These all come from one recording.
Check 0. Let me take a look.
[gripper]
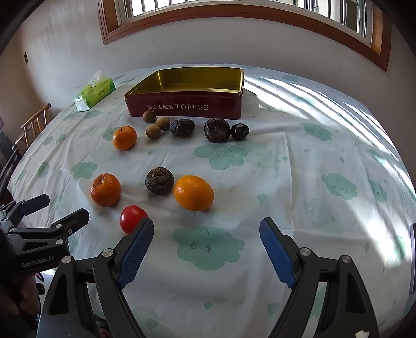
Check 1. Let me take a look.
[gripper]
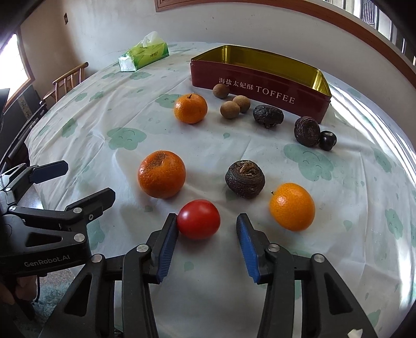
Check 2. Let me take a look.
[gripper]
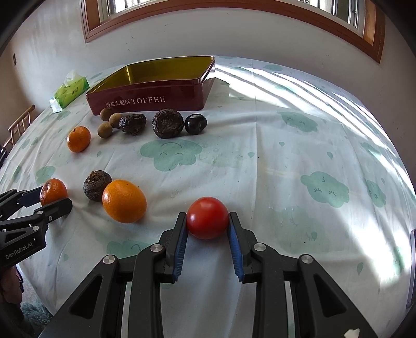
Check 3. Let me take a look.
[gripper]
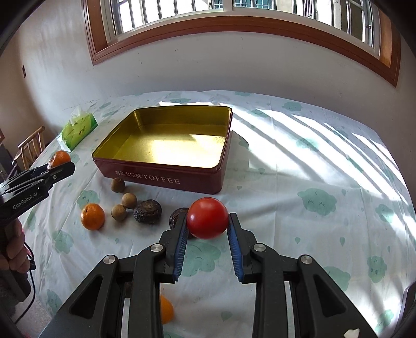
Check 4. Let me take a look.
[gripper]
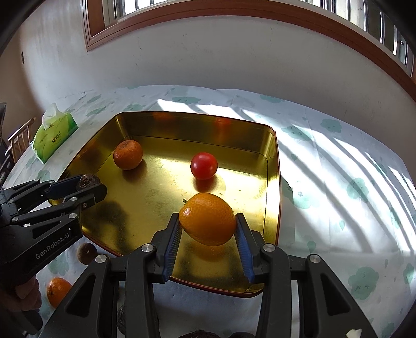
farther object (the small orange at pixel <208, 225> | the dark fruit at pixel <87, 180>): dark fruit
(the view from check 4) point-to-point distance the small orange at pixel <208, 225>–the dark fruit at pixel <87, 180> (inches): 6
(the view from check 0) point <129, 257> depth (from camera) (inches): 3
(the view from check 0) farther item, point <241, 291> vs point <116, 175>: point <116, 175>
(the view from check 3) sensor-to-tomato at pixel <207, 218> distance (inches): 4
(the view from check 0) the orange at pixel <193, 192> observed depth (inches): 6
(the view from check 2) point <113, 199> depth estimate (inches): 4
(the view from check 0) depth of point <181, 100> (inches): 10
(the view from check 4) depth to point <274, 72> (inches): 15
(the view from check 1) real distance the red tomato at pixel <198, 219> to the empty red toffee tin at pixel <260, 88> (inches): 8
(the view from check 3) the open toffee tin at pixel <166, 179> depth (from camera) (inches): 9
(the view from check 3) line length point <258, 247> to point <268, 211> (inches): 5
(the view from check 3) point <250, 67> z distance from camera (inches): 19
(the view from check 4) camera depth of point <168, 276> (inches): 3
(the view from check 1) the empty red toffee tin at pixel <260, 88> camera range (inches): 8
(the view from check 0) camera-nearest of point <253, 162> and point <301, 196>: point <301, 196>
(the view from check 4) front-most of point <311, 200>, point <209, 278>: point <209, 278>
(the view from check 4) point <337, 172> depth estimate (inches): 8
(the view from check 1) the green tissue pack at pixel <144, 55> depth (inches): 13
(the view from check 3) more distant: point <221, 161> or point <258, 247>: point <221, 161>
